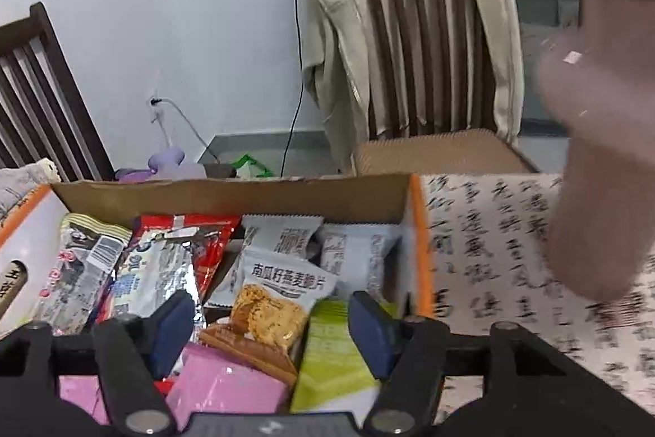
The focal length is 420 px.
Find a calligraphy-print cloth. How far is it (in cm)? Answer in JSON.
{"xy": [487, 276], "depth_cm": 26.3}
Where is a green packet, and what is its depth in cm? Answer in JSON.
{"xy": [334, 379], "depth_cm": 20.4}
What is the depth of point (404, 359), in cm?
7.5
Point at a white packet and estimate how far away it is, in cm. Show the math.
Position in the image: (353, 250)
Edge pixels: (319, 262), (383, 262)
Size in pixels = 383 − 319 = 64 px
True size ≈ 4.2 cm
Distance = focal length × true size ÷ size in pixels = 420 × 4.2 ÷ 64 = 27.6 cm
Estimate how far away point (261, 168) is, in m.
1.348
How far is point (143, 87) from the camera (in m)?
1.382
